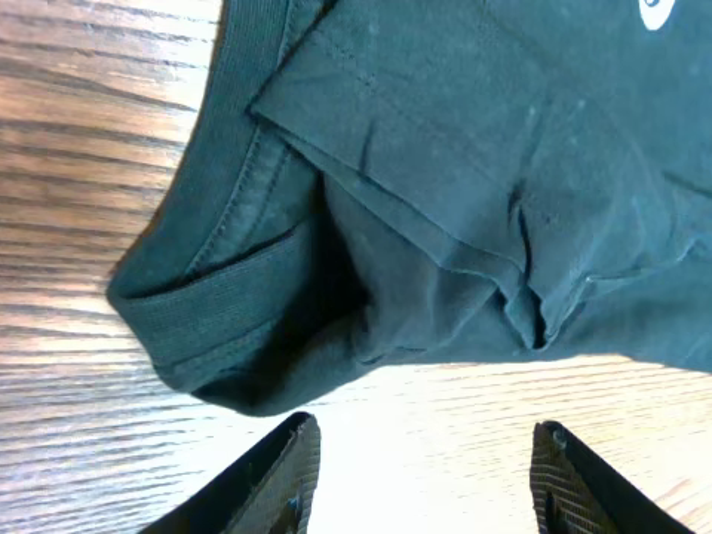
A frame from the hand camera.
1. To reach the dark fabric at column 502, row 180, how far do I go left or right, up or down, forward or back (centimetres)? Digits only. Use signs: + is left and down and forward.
-2.5, -2.7, +9.0
